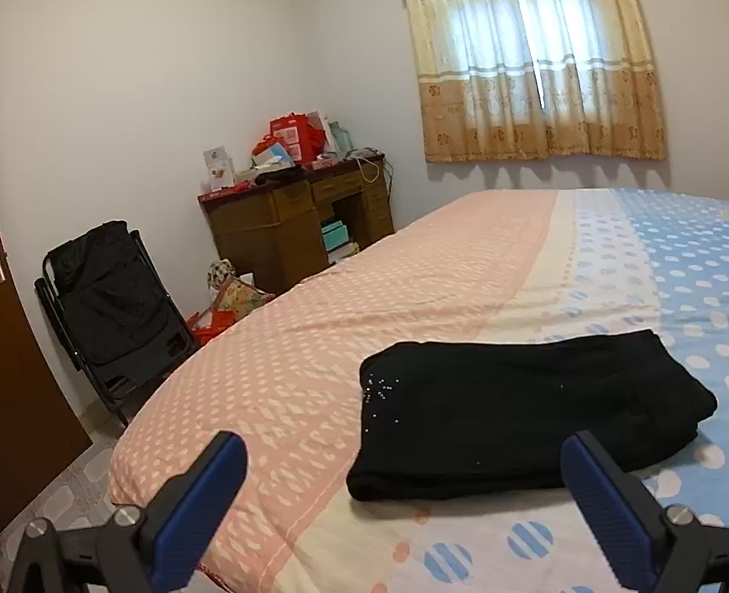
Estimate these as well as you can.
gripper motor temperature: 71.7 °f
What's the camera's distance to pixel (x=278, y=245)?
1819 mm or so.
Depth of pixel (x=151, y=191) from the viewer?
The camera is 1726 mm from pixel (x=151, y=191).
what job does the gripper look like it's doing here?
folding or picking up clothing
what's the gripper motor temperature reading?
the gripper motor is reading 71.7 °f.
How far off is the brown wooden table located at (x=288, y=227) from whoever took this picture?
Around 1847 mm.
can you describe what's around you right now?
i'm in a bedroom, looking across a bed with a pink, cream and blue patterned cover and a folded black garment on it. behind it there's a brown wooden desk piled with bags and boxes, plus a window with yellow and tan curtains. a black folding chair leans against the wall on the left.
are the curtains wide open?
no, they're drawn nearly shut
